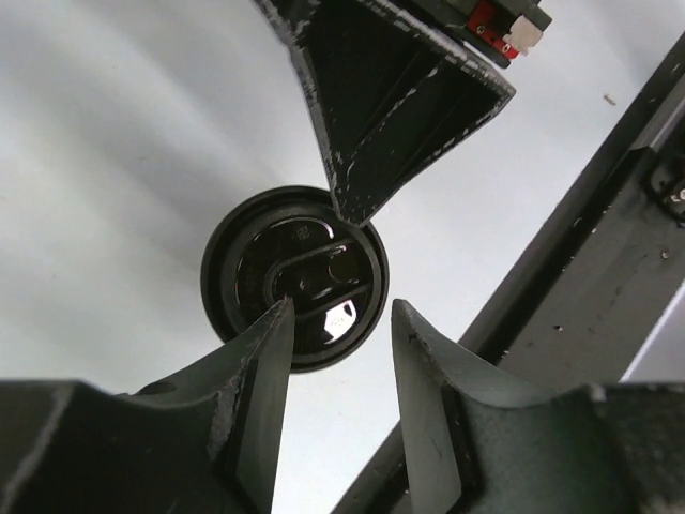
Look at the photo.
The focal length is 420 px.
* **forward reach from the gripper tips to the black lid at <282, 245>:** 4.1 centimetres
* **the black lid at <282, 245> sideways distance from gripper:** 2.6 centimetres to the left
